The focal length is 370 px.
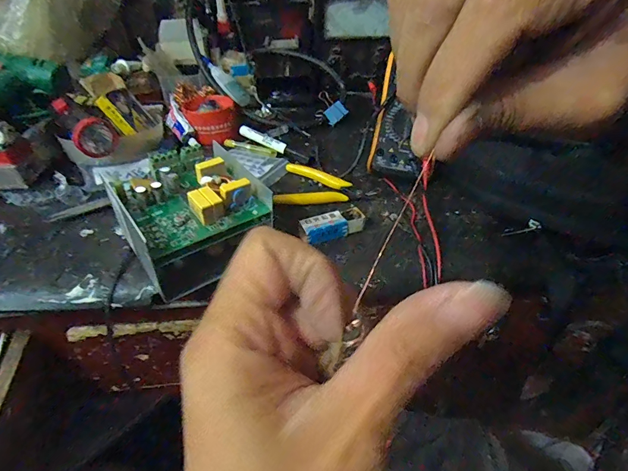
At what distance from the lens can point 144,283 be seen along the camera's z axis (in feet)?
1.12

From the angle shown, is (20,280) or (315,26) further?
(315,26)

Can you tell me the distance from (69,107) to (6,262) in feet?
0.73

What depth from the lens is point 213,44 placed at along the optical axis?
72.4cm

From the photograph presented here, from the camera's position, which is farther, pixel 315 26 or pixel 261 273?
pixel 315 26

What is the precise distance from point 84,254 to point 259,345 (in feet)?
1.09

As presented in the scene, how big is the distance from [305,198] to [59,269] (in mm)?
254

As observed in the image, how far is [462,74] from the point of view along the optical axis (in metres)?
0.11

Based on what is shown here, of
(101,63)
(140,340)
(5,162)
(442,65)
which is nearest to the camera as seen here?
(442,65)

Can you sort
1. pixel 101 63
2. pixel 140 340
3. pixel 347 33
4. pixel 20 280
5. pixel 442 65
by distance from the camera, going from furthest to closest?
1. pixel 347 33
2. pixel 101 63
3. pixel 140 340
4. pixel 20 280
5. pixel 442 65

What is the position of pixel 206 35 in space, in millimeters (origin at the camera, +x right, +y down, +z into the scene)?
(-208, -386, 716)

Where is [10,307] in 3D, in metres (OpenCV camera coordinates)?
(-0.272, 0.064, 0.332)

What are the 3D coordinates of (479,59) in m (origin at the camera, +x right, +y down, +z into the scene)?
(0.048, -0.051, 0.107)

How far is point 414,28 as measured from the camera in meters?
0.12

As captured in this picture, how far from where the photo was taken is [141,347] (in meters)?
0.41

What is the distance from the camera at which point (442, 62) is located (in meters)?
0.11

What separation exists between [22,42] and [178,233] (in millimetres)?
456

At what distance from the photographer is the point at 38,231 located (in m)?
0.40

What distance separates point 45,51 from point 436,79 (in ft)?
2.12

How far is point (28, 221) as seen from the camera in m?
0.41

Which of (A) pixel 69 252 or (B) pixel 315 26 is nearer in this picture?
(A) pixel 69 252

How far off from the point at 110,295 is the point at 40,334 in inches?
4.58

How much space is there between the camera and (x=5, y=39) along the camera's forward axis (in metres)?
0.52
